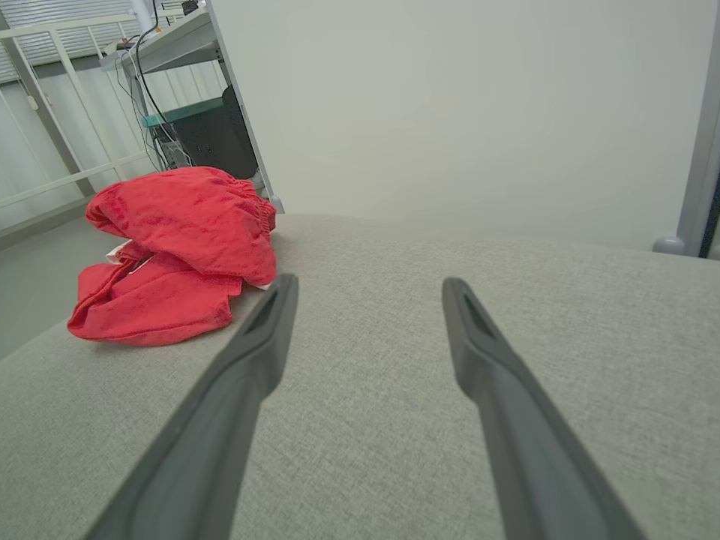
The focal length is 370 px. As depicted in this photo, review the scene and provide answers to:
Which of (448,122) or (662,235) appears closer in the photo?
(662,235)

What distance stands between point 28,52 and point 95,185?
845mm

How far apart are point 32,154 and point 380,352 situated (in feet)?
9.934

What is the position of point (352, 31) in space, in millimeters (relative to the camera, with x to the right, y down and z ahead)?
(-15, -451, 677)

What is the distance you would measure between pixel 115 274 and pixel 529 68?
60.0cm

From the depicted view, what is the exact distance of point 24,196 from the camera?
2.315 meters

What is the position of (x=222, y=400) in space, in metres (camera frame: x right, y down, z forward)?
(-0.025, 0.024, 0.068)

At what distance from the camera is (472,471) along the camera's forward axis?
6.75 inches

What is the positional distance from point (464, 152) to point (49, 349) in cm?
65.4

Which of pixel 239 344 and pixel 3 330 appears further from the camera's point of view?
pixel 3 330

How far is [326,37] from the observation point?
0.718 meters

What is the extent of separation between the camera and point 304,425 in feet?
0.716

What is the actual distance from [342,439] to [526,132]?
556 mm

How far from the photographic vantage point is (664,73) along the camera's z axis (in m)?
0.427

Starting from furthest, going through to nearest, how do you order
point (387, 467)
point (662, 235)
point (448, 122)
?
point (448, 122), point (662, 235), point (387, 467)

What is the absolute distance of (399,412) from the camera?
210mm

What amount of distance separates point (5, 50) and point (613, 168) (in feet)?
10.059

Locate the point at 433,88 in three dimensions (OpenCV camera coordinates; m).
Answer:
(0.128, -0.321, 0.631)

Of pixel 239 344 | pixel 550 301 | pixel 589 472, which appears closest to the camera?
pixel 589 472

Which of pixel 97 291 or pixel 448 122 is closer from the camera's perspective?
pixel 97 291

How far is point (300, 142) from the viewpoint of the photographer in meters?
0.923

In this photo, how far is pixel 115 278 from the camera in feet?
1.197

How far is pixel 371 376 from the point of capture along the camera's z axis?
0.779 ft
